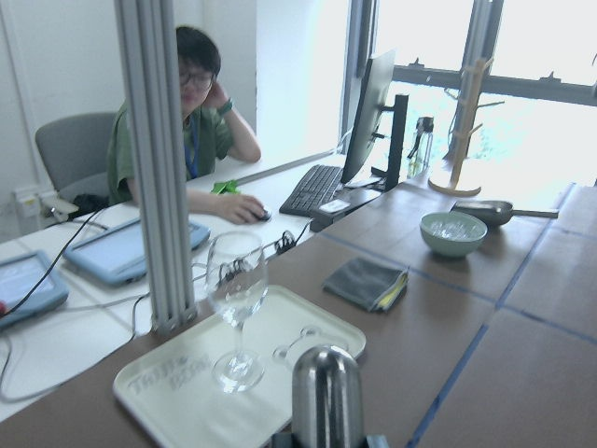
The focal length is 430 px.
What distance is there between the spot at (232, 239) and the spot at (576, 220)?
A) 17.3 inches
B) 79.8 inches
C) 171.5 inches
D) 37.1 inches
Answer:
D
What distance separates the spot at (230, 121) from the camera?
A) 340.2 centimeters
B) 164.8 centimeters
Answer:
B
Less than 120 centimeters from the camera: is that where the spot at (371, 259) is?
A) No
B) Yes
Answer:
B
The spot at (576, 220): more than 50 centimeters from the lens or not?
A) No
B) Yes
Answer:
B
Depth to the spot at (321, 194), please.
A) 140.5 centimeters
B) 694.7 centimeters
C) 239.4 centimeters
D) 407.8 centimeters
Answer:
A
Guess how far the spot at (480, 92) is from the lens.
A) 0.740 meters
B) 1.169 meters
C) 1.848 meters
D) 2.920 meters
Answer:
B
